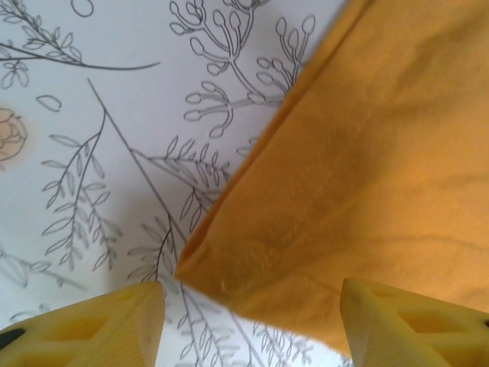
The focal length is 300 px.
The cloth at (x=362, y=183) sideways from the fingers: how far? Tell me briefly.
Answer: Roughly 3.9 centimetres right.
tcp to the cloth along the approach axis, how far
Answer in a sentence.
Answer: The cloth is 2.6 centimetres ahead.
